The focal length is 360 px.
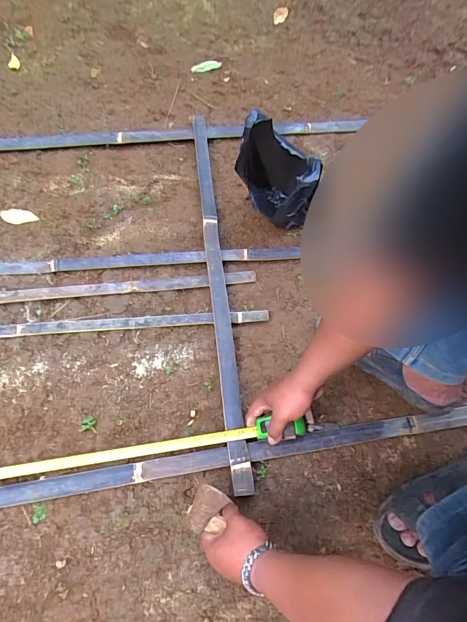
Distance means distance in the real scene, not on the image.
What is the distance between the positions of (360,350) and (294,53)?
41.26 inches

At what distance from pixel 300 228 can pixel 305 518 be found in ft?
1.95

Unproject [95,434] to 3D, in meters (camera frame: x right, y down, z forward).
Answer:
(-0.239, 0.215, 0.612)

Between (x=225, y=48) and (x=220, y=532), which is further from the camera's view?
(x=225, y=48)

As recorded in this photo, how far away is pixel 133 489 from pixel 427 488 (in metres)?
0.47

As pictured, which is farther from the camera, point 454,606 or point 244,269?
point 244,269

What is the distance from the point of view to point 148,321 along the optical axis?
710 mm

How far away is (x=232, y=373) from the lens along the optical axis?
66.1 cm

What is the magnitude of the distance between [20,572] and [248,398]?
0.44m

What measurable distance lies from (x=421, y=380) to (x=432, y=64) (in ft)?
3.51

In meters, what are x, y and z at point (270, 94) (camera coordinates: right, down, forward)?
(0.103, -0.608, 1.053)

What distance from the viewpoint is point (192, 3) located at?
1.23 m

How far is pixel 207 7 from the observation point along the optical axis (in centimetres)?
121.2

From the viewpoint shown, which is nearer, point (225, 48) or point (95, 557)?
point (95, 557)

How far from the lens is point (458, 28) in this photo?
4.067 ft

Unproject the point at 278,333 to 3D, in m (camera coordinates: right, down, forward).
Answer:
(0.092, 0.047, 0.743)

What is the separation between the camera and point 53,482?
0.56m

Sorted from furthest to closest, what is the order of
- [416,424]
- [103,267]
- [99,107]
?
[99,107], [103,267], [416,424]

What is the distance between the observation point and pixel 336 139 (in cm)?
100.2

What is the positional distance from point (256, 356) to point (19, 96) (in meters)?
0.98

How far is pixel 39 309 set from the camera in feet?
2.33

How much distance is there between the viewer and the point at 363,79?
1.12 meters

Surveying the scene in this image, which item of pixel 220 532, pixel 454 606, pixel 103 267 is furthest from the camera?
pixel 103 267
